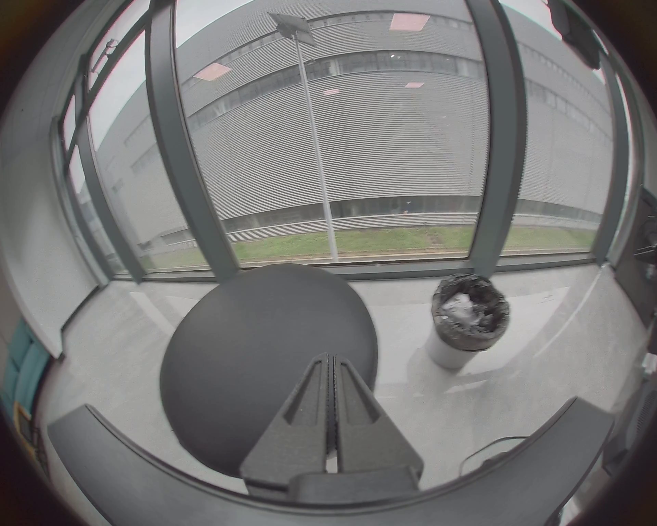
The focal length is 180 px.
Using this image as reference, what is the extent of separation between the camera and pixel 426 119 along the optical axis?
0.50 metres

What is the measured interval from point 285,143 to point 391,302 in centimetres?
81.8

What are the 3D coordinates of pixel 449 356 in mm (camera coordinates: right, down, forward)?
(361, 278, 429)

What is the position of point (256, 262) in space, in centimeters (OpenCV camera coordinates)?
(-42.9, -0.8, 100.6)

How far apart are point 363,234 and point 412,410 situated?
0.72 metres

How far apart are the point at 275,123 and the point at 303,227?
0.48 m

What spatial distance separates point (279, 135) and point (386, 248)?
70.5 cm

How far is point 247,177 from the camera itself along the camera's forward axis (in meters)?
0.72

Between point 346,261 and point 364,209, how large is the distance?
0.958ft

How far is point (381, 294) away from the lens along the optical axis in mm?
813

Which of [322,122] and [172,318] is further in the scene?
[172,318]

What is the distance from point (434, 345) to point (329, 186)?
0.71 metres

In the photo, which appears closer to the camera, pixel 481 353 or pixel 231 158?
pixel 481 353

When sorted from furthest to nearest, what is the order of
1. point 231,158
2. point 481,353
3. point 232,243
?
1. point 232,243
2. point 231,158
3. point 481,353

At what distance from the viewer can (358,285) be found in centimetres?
88.2

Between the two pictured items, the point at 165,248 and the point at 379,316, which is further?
the point at 165,248

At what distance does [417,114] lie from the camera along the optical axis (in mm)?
496

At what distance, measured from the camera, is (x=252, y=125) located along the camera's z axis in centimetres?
57.9

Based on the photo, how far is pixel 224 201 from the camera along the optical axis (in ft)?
2.58

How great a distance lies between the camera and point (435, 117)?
48.7 centimetres

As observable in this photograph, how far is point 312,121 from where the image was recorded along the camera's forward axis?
563 millimetres

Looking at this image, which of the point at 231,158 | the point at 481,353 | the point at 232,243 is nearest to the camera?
the point at 481,353

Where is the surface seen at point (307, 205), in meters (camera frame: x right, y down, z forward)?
(-0.095, -0.263, 0.776)
